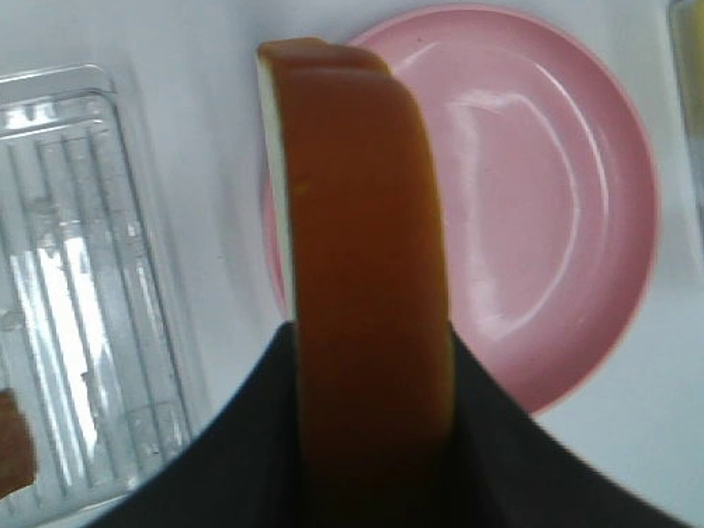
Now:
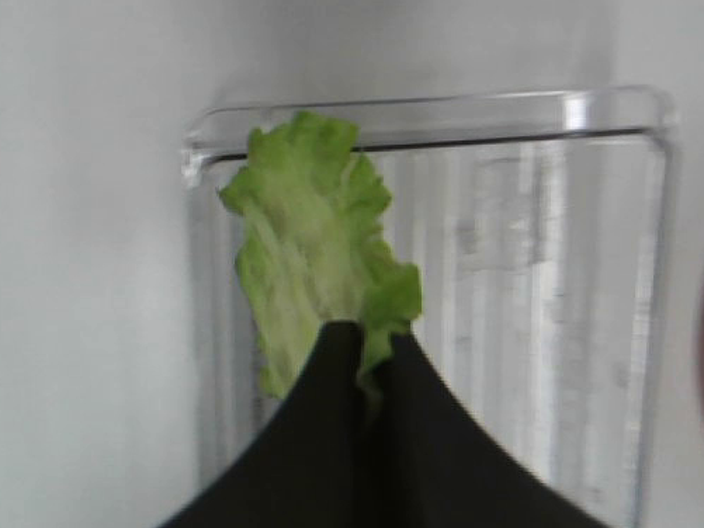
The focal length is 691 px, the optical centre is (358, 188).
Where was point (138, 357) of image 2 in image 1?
out of view
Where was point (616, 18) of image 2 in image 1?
[119, 29]
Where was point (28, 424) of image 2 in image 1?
out of view
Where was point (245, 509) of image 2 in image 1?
on the gripper
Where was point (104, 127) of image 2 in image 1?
out of view
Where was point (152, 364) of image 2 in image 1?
out of view
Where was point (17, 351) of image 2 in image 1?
out of view
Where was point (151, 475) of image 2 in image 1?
out of view
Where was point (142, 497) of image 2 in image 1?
out of view
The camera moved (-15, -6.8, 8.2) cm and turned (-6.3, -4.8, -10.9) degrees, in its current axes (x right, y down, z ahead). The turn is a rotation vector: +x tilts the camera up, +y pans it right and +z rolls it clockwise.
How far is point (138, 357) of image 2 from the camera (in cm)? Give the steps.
Match in image 1: out of view, so can't triangulate
Estimated depth ≈ 22.9 cm
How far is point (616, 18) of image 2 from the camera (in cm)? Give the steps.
Match in image 1: (119, 29)
Lens distortion: small
Corrected for the turn = (119, 29) rotated by (6.3, 4.8, 10.9) degrees = (216, -86)
Disparity in x = 216 − 616 = -400 px
Pixels from centre = 216 − 358 = -142 px
Depth = (focal length × move right − pixels from centre × move ahead) ÷ disparity = (691 × (-15) − (-142) × 8.2) ÷ (-400) = (-10365 − (-1164.4)) ÷ (-400) = -9200.6 ÷ (-400) = 23.0 cm
